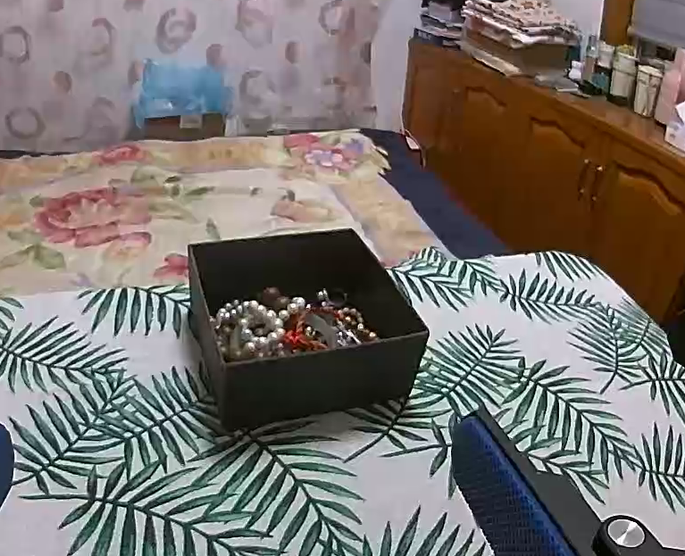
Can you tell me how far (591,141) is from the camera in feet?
4.775

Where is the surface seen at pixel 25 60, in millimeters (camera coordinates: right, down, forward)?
(-1157, -831, 1695)

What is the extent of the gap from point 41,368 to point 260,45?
6.457ft

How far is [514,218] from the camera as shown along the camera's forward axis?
1.831 meters

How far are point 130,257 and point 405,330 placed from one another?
75.5cm

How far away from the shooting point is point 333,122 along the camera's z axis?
7.347ft

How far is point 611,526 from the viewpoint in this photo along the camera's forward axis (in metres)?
0.074

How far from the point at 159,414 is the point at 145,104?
1.880 meters

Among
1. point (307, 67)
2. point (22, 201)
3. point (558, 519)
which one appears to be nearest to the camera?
point (558, 519)

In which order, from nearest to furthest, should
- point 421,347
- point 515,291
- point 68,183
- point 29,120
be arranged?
point 421,347 < point 515,291 < point 68,183 < point 29,120

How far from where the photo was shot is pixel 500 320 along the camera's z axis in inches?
17.73

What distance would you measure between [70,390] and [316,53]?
2.039 meters

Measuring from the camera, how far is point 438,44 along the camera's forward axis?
2.129 metres

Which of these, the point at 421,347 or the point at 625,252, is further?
the point at 625,252

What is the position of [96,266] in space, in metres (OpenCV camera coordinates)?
(-0.446, -0.020, 0.929)

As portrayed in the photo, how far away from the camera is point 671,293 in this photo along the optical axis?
1245mm

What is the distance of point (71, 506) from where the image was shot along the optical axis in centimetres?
25.4

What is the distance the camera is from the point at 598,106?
1523 mm

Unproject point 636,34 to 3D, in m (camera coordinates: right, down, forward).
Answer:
(1.132, -0.865, 1.685)

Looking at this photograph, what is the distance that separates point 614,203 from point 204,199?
1.098 meters

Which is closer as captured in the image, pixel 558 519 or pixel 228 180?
pixel 558 519

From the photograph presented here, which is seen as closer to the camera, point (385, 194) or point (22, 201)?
point (22, 201)

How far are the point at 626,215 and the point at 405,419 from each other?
1286 millimetres
